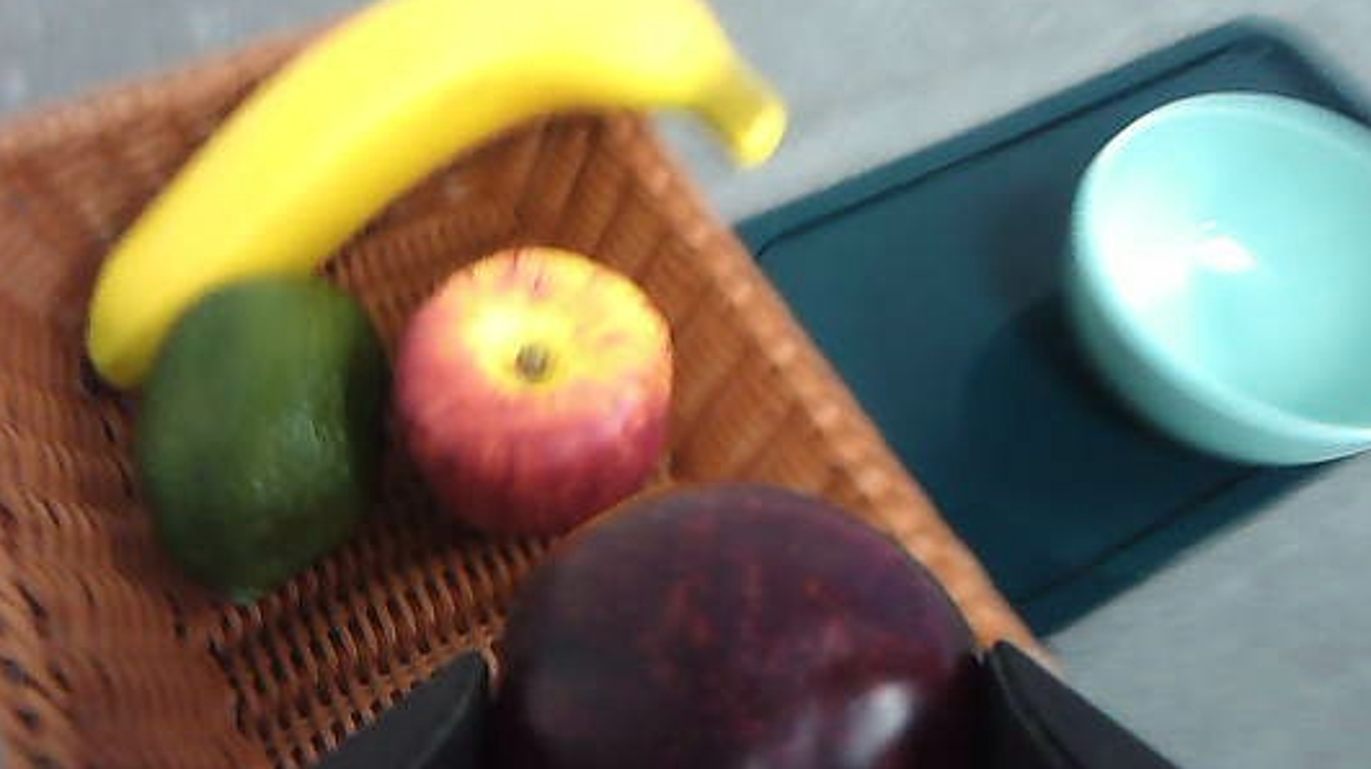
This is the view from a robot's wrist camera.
Which is closer: the plum at pixel column 734, row 749, the banana at pixel column 385, row 114?
plum
Determine whether the green fruit at pixel column 262, row 427 is narrower than 100 mm. Return a boolean.
True
camera to the apple at pixel column 535, row 388 distance pls
(in millimeters)
274
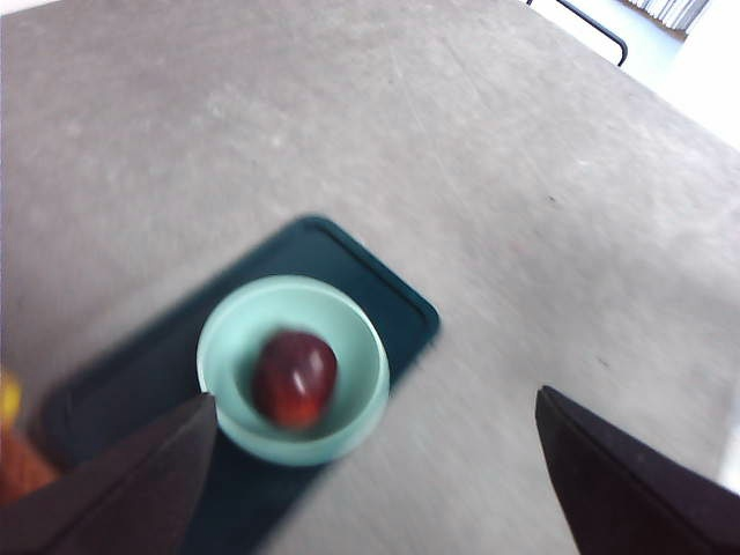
Which is closer: the plum at pixel column 295, row 377, the tray at pixel column 382, row 290?
plum
Determine whether the plum at pixel column 295, row 377 is narrower than 100 mm. Return a boolean.
True
